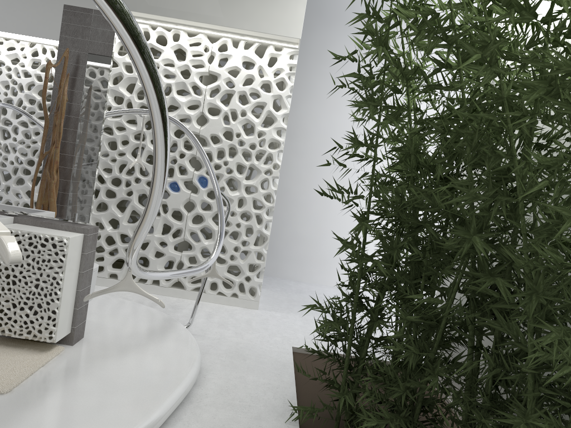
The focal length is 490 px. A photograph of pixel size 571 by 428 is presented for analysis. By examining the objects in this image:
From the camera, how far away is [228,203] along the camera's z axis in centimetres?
472

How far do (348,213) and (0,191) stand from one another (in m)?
5.52

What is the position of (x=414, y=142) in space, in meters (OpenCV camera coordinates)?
(0.86, -0.48, 3.32)

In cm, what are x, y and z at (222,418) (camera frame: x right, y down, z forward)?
(-40, 129, 312)

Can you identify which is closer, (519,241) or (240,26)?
(519,241)

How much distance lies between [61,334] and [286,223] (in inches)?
200

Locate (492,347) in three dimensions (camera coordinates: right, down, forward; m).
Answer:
(0.99, 0.64, 2.37)

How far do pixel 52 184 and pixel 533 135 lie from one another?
311cm

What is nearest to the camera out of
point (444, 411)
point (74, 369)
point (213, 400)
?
point (74, 369)

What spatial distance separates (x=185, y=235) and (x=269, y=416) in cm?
302

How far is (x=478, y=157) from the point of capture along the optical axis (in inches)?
79.0

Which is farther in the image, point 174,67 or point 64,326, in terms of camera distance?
point 174,67

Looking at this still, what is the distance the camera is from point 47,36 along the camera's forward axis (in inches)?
138

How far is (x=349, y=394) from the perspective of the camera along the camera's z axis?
123 inches

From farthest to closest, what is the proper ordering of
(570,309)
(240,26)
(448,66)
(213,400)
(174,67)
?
1. (174,67)
2. (240,26)
3. (213,400)
4. (448,66)
5. (570,309)

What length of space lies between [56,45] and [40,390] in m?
2.32

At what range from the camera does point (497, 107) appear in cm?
222

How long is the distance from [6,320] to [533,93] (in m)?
3.29

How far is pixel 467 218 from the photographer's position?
92.9 inches

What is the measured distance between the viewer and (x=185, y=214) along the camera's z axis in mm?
5843

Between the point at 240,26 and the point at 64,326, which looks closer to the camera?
the point at 64,326

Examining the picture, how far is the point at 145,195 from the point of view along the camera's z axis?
696cm

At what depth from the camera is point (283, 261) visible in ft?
26.8
